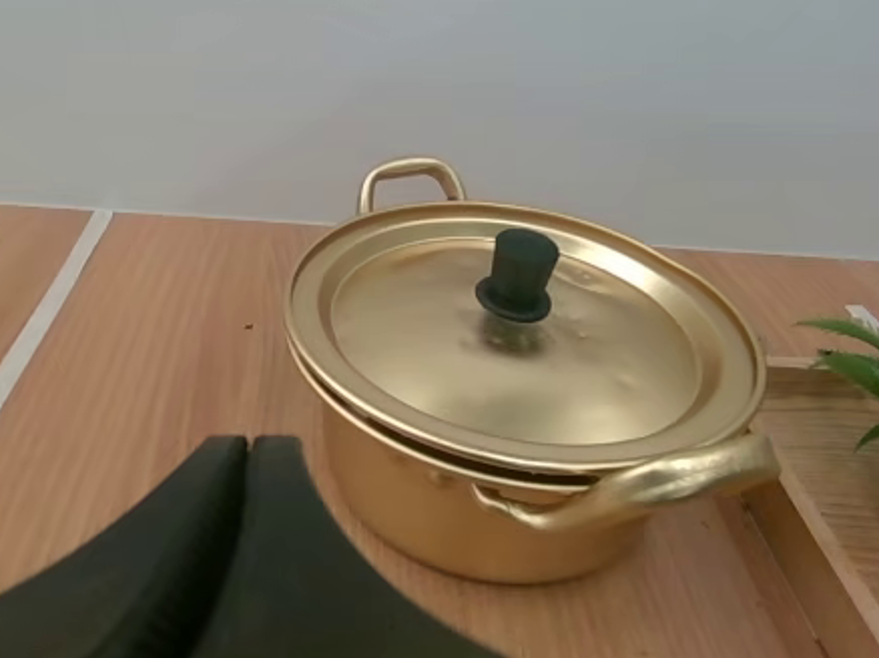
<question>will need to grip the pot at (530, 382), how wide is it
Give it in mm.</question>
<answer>157</answer>
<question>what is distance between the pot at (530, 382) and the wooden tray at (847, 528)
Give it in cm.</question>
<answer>14.7</answer>
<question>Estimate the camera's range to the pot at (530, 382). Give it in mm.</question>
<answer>252</answer>
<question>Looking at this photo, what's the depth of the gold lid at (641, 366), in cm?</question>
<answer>26.4</answer>
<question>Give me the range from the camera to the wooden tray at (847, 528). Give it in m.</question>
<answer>0.289</answer>
